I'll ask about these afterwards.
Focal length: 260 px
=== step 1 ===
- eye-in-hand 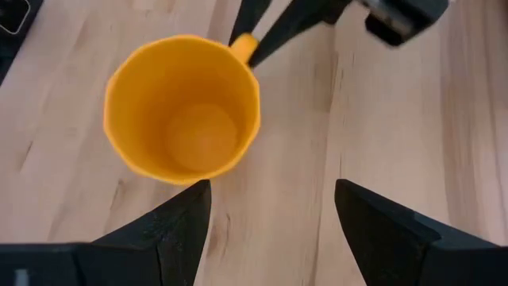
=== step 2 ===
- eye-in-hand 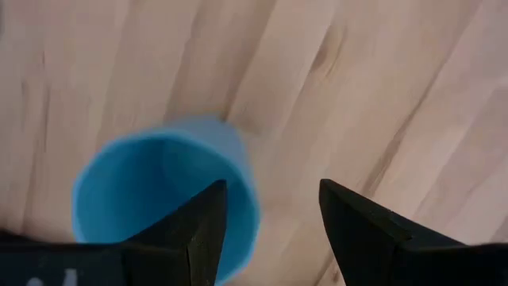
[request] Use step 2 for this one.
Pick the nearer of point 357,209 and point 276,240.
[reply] point 357,209
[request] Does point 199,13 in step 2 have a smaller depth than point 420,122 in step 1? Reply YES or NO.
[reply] YES
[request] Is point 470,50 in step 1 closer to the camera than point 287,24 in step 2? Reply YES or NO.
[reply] NO
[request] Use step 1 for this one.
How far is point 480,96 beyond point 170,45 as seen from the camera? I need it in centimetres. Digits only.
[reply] 10.8
